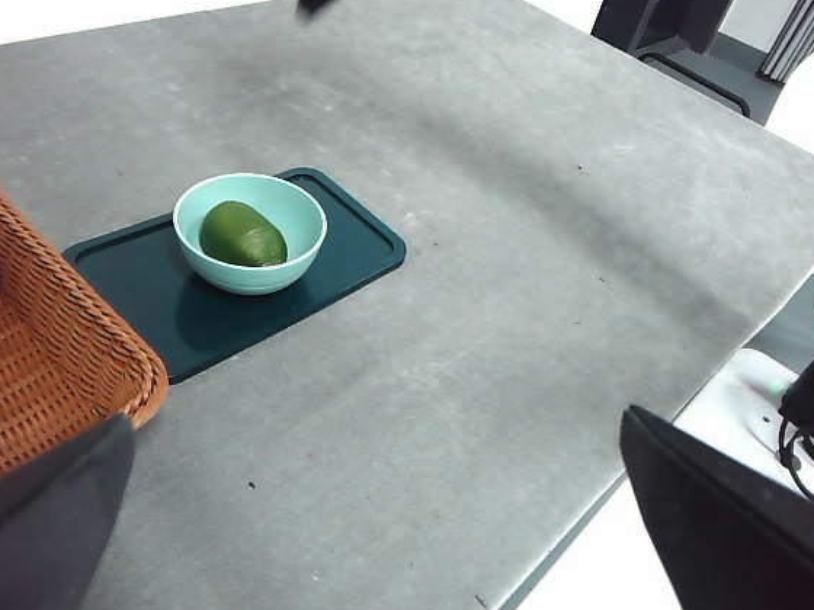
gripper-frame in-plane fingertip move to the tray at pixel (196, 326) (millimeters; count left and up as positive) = +145, -152
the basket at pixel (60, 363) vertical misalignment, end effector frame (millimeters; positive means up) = -151
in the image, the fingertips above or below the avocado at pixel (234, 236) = below
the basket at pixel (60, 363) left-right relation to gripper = left
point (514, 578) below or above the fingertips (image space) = below
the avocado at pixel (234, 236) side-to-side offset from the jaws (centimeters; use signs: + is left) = +12
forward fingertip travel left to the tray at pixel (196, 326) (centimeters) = 37
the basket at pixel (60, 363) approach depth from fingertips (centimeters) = 30
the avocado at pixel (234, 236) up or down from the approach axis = down
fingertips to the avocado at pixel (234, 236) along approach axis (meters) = 0.40
